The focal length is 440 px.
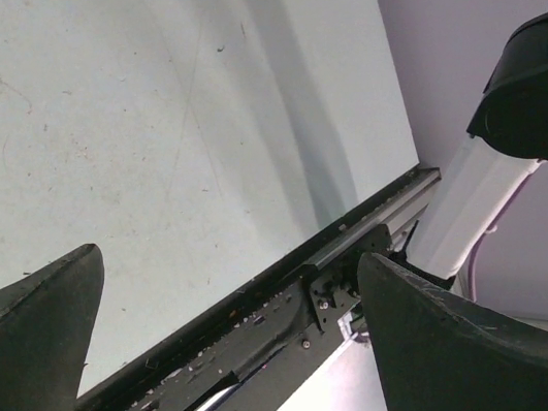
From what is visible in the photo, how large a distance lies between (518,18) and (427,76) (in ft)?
0.491

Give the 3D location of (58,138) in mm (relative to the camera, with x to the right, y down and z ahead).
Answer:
(-182, -56, 358)

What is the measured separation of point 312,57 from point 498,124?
0.334 meters

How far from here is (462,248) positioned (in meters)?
0.445

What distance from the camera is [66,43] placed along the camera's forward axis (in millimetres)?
368

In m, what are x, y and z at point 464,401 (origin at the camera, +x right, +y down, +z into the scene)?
(0.033, 0.034, 0.079)

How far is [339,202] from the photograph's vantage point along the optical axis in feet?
2.046

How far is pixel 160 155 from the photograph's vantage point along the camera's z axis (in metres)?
0.428

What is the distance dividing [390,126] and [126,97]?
1.505 ft

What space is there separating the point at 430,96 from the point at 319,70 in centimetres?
26.4

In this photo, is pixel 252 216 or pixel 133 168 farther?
pixel 252 216

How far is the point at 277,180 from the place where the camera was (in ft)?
1.774

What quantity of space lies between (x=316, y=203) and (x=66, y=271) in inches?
19.18

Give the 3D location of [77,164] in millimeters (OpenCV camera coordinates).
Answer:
(-170, -35, 369)

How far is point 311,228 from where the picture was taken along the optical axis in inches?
22.86

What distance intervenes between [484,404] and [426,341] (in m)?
0.023

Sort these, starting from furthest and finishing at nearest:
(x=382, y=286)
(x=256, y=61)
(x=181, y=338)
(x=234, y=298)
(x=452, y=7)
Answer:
(x=452, y=7) > (x=256, y=61) > (x=234, y=298) > (x=181, y=338) > (x=382, y=286)

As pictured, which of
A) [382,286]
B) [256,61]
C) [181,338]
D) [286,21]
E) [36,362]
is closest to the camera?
[36,362]

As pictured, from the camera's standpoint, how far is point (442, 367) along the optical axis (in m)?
0.087

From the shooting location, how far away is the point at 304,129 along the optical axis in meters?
0.583

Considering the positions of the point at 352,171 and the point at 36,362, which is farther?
the point at 352,171

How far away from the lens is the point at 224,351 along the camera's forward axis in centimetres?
46.5
